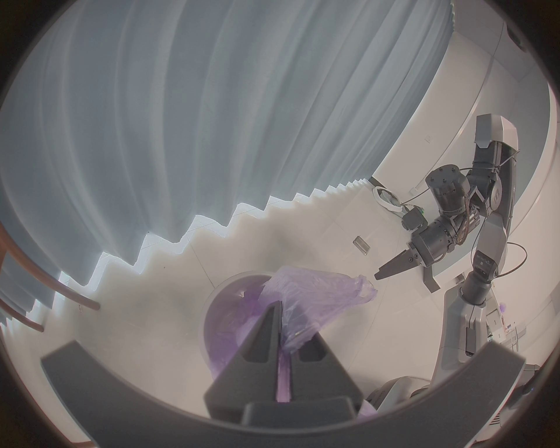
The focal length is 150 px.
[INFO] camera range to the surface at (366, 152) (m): 1.090
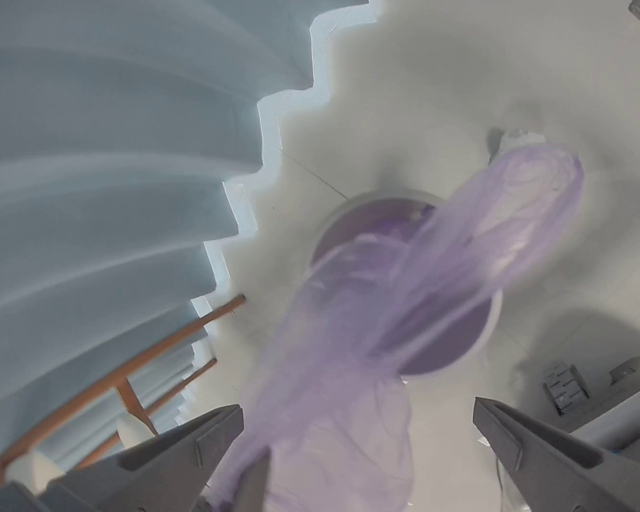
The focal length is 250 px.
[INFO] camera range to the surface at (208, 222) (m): 0.545
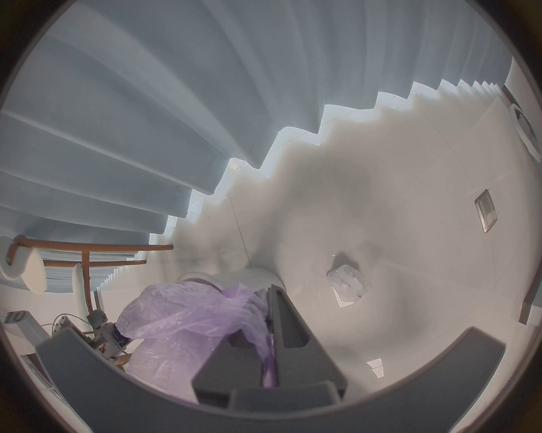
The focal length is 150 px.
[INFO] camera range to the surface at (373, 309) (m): 0.298
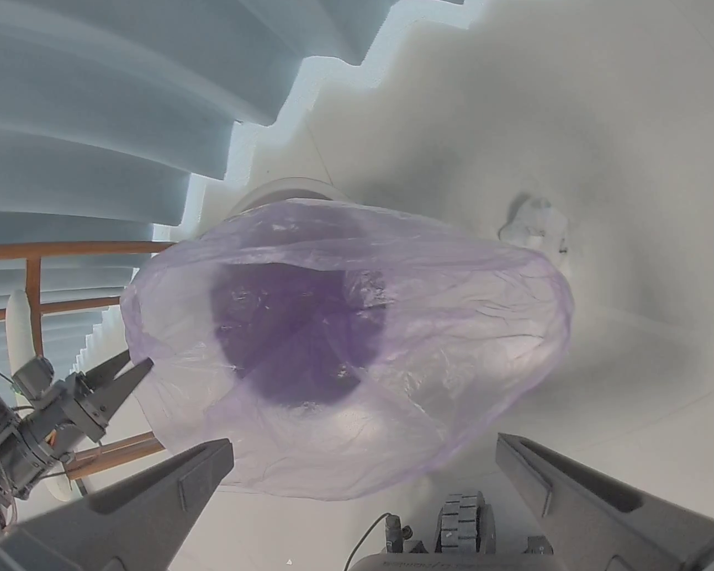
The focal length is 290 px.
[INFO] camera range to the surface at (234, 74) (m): 0.386
